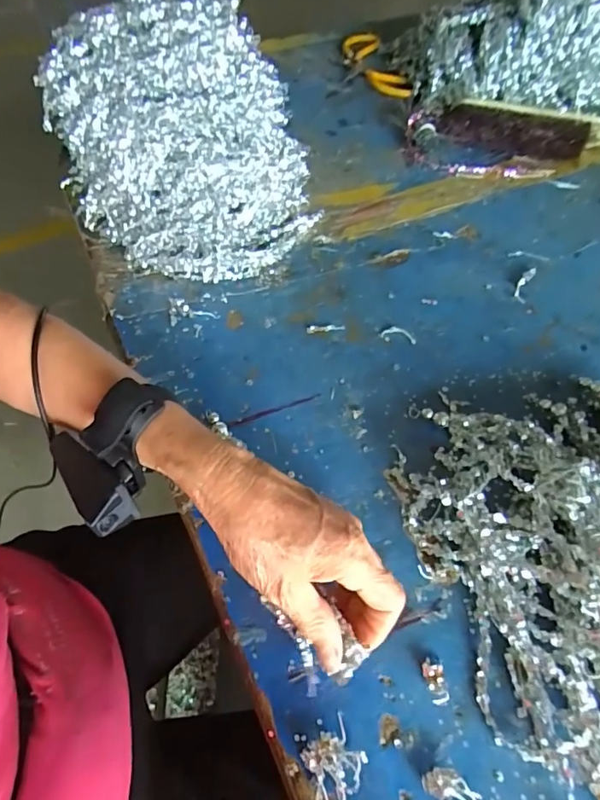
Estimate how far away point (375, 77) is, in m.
0.732
